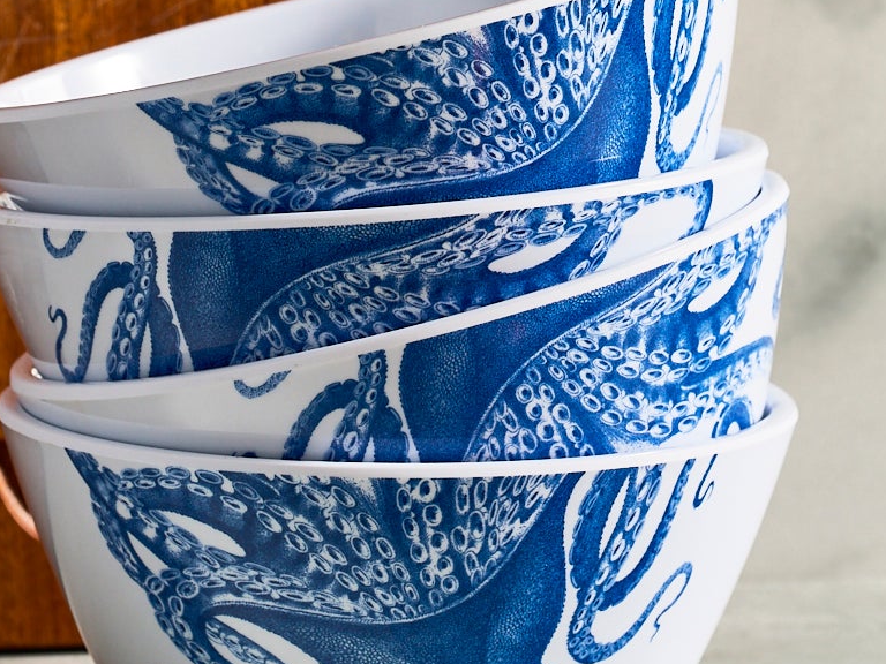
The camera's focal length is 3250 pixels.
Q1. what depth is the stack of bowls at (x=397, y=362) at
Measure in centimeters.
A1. I'd estimate 62.6 cm.

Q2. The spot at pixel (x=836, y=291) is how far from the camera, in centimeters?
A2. Depth: 85.6 cm.

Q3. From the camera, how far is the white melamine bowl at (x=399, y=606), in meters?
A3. Depth: 0.632 m.

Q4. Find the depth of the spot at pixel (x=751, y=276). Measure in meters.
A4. Close to 0.659 m.

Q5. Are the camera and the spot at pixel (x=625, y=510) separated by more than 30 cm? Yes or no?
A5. yes

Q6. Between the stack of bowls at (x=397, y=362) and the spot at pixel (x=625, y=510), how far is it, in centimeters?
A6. I get 5.5 cm.

